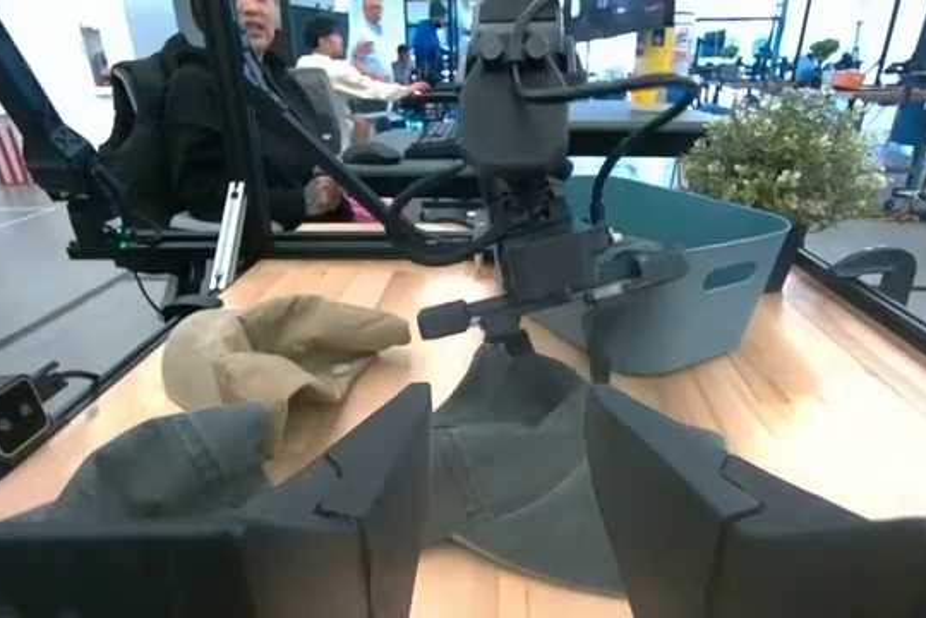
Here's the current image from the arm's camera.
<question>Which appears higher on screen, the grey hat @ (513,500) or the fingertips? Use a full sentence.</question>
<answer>The fingertips are higher in the picture.</answer>
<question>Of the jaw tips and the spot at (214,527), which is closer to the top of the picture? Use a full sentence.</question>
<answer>The jaw tips are closer to the top edge than the spot at (214,527).</answer>
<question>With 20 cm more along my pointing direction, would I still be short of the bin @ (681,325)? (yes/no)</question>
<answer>Yes</answer>
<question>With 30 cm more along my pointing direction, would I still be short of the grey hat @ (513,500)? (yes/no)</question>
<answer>No</answer>
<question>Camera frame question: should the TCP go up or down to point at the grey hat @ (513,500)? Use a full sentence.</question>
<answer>The gripper, to aim squarely at the grey hat @ (513,500), must move in the image down.</answer>
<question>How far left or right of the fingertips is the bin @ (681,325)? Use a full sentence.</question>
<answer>The lateral shift required before the jaws line up with the bin @ (681,325) is 16.3 cm to the right.</answer>
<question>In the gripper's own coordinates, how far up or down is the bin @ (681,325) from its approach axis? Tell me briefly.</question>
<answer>It's 10.9 cm down in the gripper's frame.</answer>
